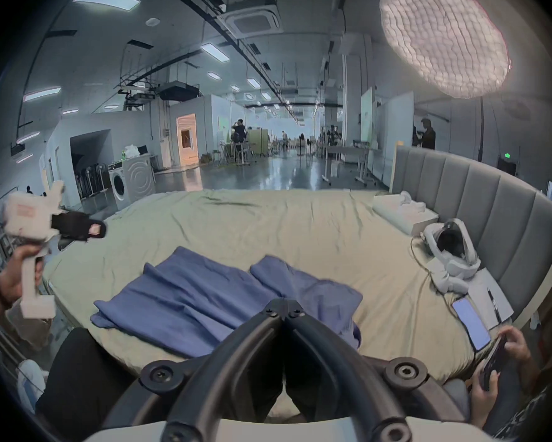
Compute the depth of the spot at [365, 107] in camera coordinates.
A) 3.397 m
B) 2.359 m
A
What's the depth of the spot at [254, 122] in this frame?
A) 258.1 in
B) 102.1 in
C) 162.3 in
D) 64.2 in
A
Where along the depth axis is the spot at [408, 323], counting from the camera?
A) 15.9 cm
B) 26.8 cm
B
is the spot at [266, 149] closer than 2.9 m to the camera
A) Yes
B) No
B
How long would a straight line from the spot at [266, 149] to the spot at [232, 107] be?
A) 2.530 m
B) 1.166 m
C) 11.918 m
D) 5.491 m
A
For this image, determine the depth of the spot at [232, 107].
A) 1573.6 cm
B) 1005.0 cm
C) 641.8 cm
C
